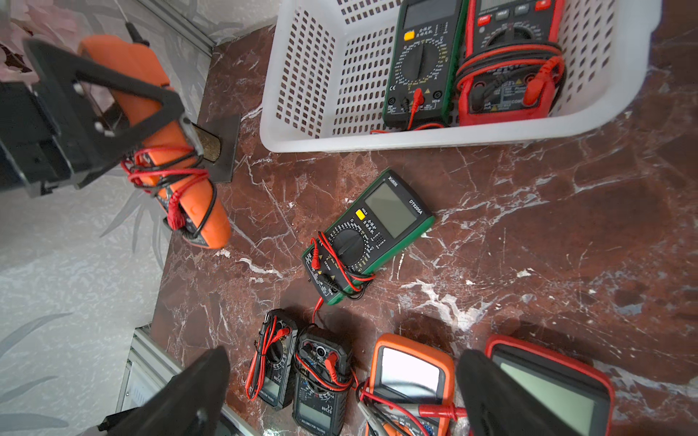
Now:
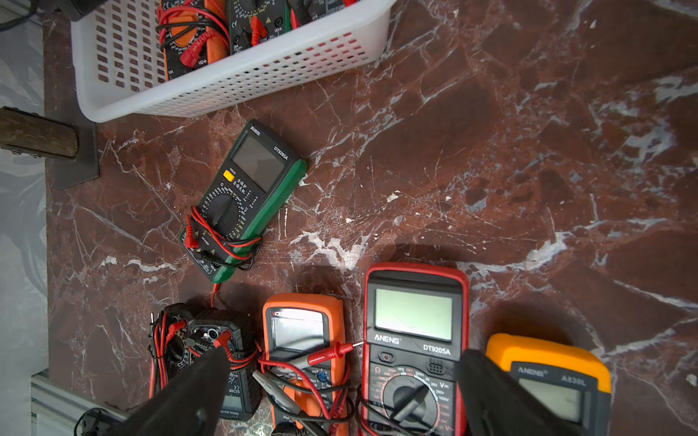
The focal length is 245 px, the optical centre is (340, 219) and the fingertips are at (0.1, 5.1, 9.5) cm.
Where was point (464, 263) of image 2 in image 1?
[603, 364]
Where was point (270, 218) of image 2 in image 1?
[388, 260]
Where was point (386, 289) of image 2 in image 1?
[514, 366]
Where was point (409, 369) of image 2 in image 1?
out of view
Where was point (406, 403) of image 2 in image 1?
out of view
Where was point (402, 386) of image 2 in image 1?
out of view
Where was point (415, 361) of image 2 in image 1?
out of view
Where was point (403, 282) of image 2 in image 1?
[537, 367]
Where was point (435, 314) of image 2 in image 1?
[571, 412]
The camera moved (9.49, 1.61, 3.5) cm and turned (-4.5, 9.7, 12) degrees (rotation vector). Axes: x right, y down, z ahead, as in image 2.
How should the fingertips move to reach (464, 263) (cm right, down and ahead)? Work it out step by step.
Match in image 1: (603, 364)
Lens distortion: small
Corrected for the turn = (603, 364) rotated by (4.5, -9.7, -12) degrees = (538, 277)
Shift in x = 538 − 464 = 74 px
Pixels from centre = 538 − 340 = 198 px
Depth = (focal length × move right − pixels from centre × move ahead) / shift = (245 × 9.49 − 198 × 3.5) / 74 = (2325.05 − 693) / 74 = 1632.05 / 74 = 22.1 cm
Right of the camera ≈ 11.1 cm
Down from the camera ≈ 3.8 cm
From the fingertips = (right, down, depth) − fingertips = (11.1, 3.8, 22.1) − (0.1, 5.1, 9.5) = (11.0, -1.3, 12.6) cm
Between the fingers? no
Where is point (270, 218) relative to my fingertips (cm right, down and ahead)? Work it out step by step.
Match in image 1: (388, 260)
Lens distortion: small
Corrected for the turn = (388, 260) rotated by (4.5, -9.7, -12) degrees = (351, 234)
Shift in x = 351 − 270 = 81 px
Pixels from centre = 351 − 340 = 11 px
Depth = (focal length × move right − pixels from centre × move ahead) / shift = (245 × 9.49 − 11 × 3.5) / 81 = (2325.05 − 38.5) / 81 = 2286.55 / 81 = 28.2 cm
Right of the camera = (x − centre x) × depth / focal length = (270 − 340) × 28.2 / 245 = -8.1 cm
Down from the camera = (y − centre y) × depth / focal length = (218 − 219) × 28.2 / 245 = -0.1 cm
From the fingertips = (right, down, depth) − fingertips = (-8.1, -0.1, 28.2) − (0.1, 5.1, 9.5) = (-8.2, -5.2, 18.7) cm
Between the fingers? no
